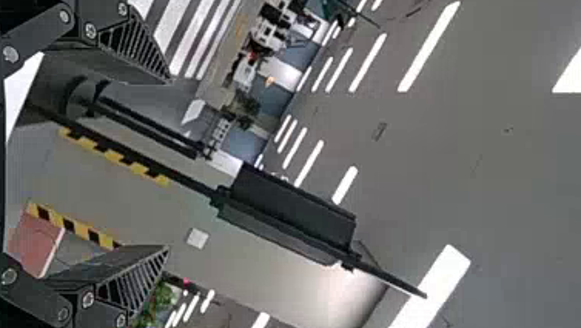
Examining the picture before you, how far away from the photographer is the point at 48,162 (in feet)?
6.948

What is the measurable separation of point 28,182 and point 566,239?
117.92 inches

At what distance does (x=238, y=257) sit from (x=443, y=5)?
4.031 m

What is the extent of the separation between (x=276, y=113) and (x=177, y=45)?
715.5 cm

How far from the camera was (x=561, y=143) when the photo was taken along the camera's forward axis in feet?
6.126

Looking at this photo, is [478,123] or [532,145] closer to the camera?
[532,145]

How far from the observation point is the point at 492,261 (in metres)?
1.900

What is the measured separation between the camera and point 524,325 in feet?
5.172

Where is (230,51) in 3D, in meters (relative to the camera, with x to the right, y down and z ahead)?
(-1.145, -2.136, 6.301)

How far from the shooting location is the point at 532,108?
2.181 metres

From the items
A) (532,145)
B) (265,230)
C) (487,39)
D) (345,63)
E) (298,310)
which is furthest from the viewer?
(345,63)

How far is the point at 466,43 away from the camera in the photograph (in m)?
3.309

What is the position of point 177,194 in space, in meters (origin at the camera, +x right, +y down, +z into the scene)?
(-0.766, 0.210, 2.253)

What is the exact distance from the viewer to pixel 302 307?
2.541 metres

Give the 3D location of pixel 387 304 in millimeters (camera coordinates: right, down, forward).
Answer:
(730, 1060, 2514)

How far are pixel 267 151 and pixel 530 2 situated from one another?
836.3cm

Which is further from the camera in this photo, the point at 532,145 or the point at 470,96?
the point at 470,96

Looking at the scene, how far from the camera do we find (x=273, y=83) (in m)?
10.482

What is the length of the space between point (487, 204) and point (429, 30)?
9.757ft

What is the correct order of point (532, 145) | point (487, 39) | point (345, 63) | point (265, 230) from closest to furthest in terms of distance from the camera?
point (265, 230)
point (532, 145)
point (487, 39)
point (345, 63)

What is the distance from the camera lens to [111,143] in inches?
60.32

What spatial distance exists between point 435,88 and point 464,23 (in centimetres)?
78.0

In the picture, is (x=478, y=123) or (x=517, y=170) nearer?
(x=517, y=170)
